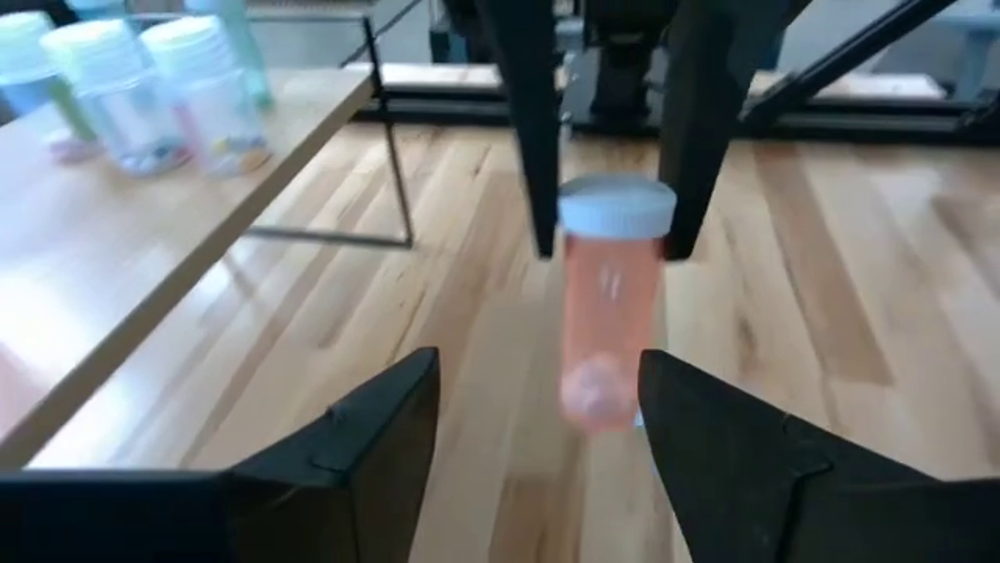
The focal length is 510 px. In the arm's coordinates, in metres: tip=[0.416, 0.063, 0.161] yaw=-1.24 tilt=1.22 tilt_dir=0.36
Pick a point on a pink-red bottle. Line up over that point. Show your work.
Pink-red bottle: at (614, 305)
Going straight down, the gripper lands: below the image
Gap right in the image ≈ 0.017 m
Gap up in the image ≈ 0.019 m
Image right, in the arm's axes = (cos(yaw), sin(yaw)) = (cos(-1.24), sin(-1.24)) = (0.325, -0.946)
Image up, in the arm's axes = (-sin(yaw), cos(yaw)) = (0.946, 0.325)
Move = gap right × image right + gap up × image up = 0.017 × (0.325, -0.946) + 0.019 × (0.946, 0.325) = (0.023, -0.010) m
Goal = tip + move = (0.416, 0.063) + (0.023, -0.010) = (0.439, 0.053) m
Length of the move = √(0.023² + (-0.010)²) = 0.025 m
Already lined up (within 0.02 m)? 0.025 ≥ 0.02, so no
